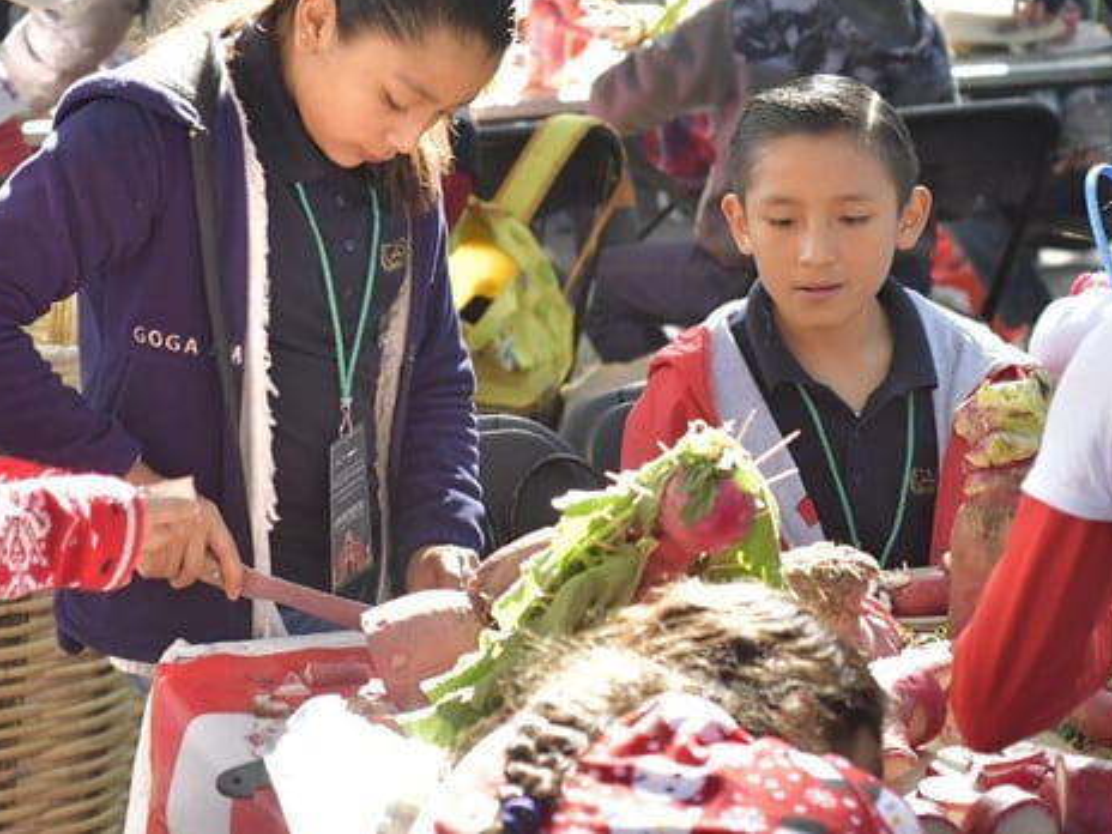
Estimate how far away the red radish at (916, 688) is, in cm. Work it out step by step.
Opposite edges: (914, 646), (914, 748)
Actual span ≈ 9.4 cm
Span in pixels = 748 - 646 = 102 px
Focal length ≈ 2990 px
Depth = focal length * actual span / span in pixels = 2990 * 9.4 / 102 = 275.5 cm
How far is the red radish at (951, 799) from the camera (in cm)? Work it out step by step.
Opposite edges: (909, 794), (984, 794)
Actual span ≈ 6.7 cm
Span in pixels = 984 - 909 = 75 px
Depth = focal length * actual span / span in pixels = 2990 * 6.7 / 75 = 267.1 cm
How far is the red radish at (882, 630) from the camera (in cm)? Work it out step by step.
Opposite edges: (876, 597), (876, 660)
Actual span ≈ 6.2 cm
Span in pixels = 660 - 597 = 63 px
Depth = focal length * actual span / span in pixels = 2990 * 6.2 / 63 = 294.3 cm
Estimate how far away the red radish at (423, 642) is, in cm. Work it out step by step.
Opposite edges: (361, 627), (484, 627)
Actual span ≈ 12.1 cm
Span in pixels = 484 - 361 = 123 px
Depth = focal length * actual span / span in pixels = 2990 * 12.1 / 123 = 294.1 cm
